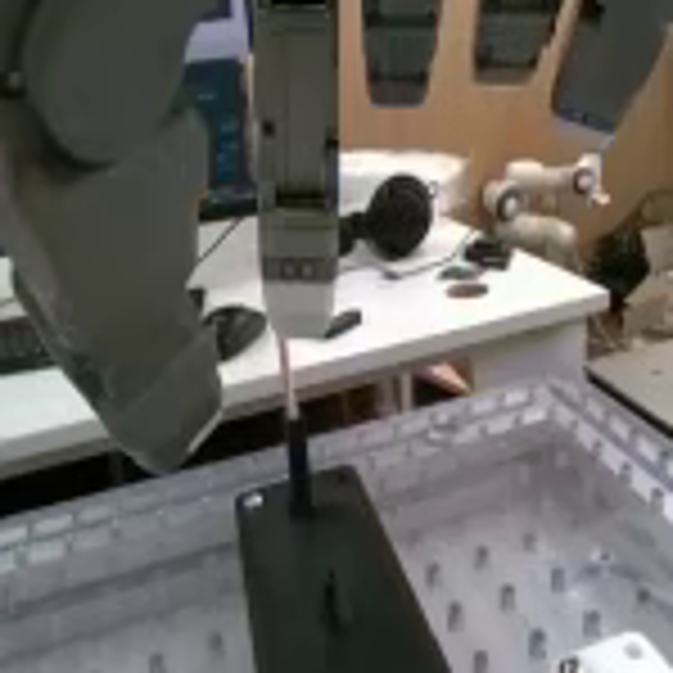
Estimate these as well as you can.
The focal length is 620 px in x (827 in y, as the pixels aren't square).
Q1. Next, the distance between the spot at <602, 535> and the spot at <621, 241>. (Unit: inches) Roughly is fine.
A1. ~116 in

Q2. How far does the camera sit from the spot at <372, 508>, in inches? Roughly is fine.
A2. ~12 in

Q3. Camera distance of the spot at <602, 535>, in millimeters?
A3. ~290 mm

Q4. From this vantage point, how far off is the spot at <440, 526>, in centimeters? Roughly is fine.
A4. ~31 cm

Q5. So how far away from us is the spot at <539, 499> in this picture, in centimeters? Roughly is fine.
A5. ~32 cm

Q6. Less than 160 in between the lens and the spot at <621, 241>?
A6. yes

